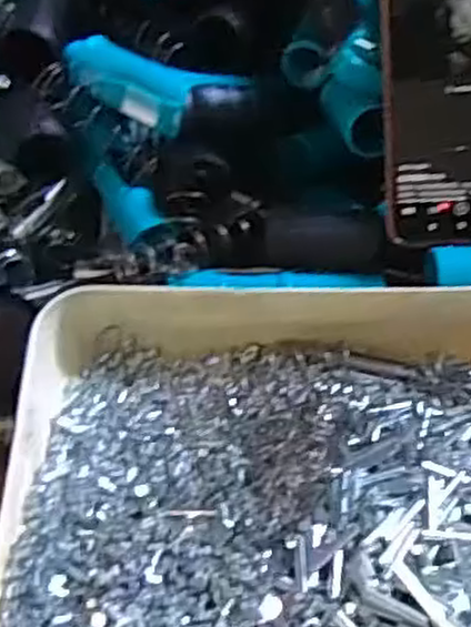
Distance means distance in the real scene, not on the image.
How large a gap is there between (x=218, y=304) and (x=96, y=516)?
0.129 m

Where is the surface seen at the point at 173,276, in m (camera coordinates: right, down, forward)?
(-0.033, -0.020, 0.451)

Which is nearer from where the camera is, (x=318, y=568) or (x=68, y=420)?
(x=318, y=568)

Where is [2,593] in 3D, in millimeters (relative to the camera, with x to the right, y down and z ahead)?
(-101, 122, 358)

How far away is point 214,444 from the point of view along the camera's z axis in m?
0.412

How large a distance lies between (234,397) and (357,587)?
0.129 m

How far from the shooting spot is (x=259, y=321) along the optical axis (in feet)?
1.450

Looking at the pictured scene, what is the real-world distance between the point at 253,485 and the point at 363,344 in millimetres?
106

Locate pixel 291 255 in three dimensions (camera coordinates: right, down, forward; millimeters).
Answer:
(31, -31, 441)

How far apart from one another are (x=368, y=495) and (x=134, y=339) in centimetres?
15.7

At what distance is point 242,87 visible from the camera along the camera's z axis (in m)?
0.468

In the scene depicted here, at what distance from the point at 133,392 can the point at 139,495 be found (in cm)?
6.6

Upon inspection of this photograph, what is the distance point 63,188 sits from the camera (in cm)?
50.5

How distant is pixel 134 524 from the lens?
379mm

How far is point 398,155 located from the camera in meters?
0.427

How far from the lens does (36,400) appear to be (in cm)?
40.9

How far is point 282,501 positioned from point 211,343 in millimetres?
104

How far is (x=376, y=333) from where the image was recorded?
445mm

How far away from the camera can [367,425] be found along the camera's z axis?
16.25 inches

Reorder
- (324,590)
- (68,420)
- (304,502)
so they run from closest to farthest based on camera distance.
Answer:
1. (324,590)
2. (304,502)
3. (68,420)

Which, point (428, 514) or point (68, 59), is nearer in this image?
point (428, 514)

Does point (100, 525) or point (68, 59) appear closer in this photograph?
point (100, 525)

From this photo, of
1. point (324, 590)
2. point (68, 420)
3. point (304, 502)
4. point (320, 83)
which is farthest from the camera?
point (320, 83)
